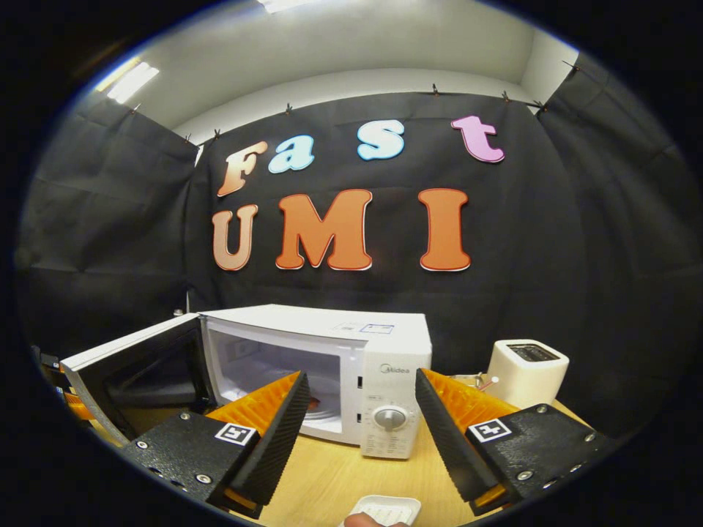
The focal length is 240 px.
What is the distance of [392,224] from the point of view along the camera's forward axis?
709mm

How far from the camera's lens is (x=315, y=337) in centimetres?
29.0

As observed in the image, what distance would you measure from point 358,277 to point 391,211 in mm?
258

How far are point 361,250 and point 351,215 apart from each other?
0.14 m

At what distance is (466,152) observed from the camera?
2.200 ft

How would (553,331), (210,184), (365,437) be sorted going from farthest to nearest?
(210,184)
(553,331)
(365,437)

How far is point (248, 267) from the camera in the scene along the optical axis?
834 mm

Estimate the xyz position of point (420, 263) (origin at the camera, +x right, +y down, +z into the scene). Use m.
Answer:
(0.206, -0.002, 0.675)

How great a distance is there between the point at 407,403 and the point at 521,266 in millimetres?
617

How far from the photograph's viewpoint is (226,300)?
85.4 cm

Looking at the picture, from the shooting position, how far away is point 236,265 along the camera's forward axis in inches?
33.47

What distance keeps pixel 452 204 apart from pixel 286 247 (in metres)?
0.58

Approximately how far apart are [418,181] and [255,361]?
0.78 m

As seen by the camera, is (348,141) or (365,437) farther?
(348,141)

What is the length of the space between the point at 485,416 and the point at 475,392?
26mm

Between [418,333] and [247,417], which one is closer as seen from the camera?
[247,417]

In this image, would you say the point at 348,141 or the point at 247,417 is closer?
the point at 247,417

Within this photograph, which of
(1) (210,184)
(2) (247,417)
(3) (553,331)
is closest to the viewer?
(2) (247,417)

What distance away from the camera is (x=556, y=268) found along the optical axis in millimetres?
543

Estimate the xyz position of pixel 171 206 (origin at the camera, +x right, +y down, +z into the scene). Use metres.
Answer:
(-0.966, -0.352, 0.939)

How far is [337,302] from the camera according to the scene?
2.398ft

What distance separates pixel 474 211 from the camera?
0.65 m

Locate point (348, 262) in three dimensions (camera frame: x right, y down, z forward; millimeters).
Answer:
(-10, -4, 729)
